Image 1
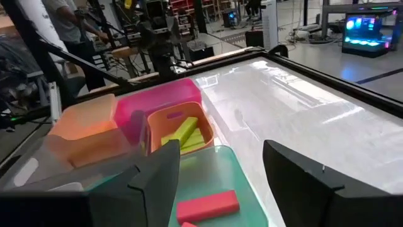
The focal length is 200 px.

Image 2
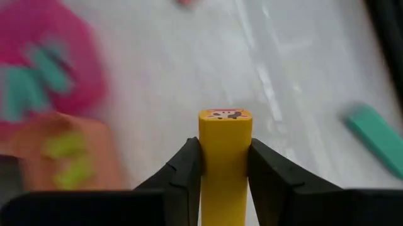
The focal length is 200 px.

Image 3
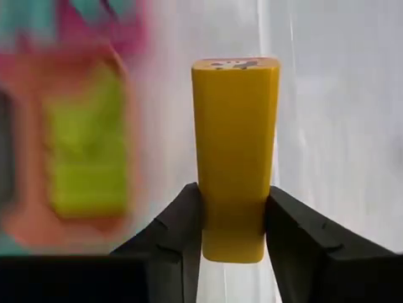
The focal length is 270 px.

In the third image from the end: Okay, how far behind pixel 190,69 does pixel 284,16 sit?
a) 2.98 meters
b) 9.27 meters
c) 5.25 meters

a) 2.98 meters

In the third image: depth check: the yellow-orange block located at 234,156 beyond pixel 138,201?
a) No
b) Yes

a) No

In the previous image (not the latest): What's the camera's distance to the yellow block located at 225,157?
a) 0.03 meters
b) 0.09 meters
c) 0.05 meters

b) 0.09 meters

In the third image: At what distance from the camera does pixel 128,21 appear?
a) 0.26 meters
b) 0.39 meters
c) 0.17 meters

a) 0.26 meters

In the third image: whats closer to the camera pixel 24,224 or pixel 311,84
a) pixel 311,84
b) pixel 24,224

b) pixel 24,224

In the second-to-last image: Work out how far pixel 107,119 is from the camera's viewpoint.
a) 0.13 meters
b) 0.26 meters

b) 0.26 meters

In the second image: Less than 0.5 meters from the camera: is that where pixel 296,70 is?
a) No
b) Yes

b) Yes

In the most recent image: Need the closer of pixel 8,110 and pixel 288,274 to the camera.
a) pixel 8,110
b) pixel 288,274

b) pixel 288,274

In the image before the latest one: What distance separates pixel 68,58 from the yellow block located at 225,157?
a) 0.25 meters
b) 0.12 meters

a) 0.25 meters

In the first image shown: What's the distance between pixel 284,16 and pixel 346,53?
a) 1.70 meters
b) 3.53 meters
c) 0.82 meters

a) 1.70 meters

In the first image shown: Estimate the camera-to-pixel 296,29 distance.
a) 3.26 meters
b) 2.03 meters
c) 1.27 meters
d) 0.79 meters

a) 3.26 meters

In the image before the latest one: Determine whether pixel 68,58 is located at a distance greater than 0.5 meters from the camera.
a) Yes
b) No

b) No

